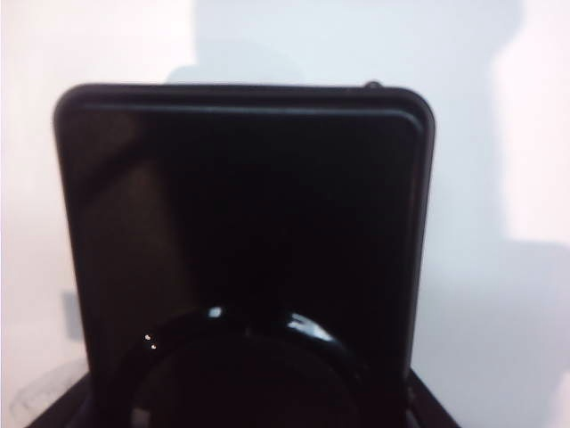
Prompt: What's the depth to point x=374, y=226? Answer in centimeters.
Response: Around 7.2 centimeters.

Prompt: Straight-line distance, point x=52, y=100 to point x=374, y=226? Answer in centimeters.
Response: They're about 10.6 centimeters apart.

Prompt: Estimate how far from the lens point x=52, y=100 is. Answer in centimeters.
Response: Approximately 12.2 centimeters.

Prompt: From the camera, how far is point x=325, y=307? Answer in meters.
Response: About 0.076 meters from the camera.

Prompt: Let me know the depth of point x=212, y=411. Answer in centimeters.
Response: Estimated at 8.0 centimeters.

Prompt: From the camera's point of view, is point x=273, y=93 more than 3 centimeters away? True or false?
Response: True

